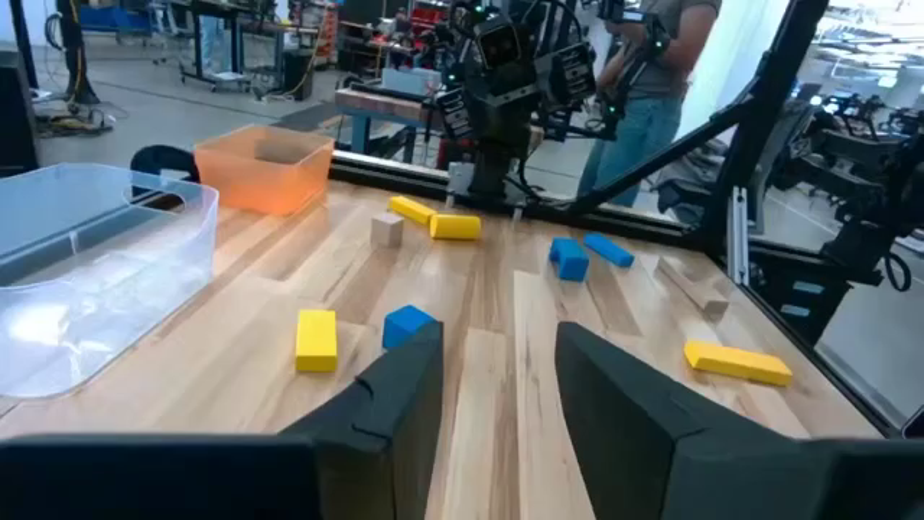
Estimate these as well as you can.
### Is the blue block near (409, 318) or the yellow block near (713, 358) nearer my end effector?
blue block

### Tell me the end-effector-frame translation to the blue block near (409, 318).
left: 5.5 cm, then down: 11.2 cm, then forward: 23.8 cm

